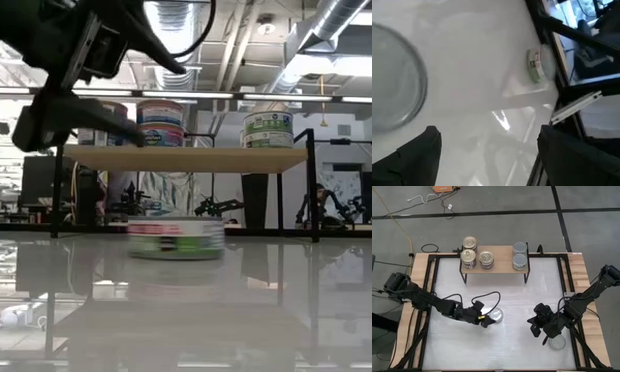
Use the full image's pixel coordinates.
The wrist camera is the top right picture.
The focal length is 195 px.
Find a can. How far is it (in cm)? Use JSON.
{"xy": [538, 64], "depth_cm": 43.5}
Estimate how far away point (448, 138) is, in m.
0.24
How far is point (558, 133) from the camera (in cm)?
9.3
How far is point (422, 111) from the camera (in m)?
0.22
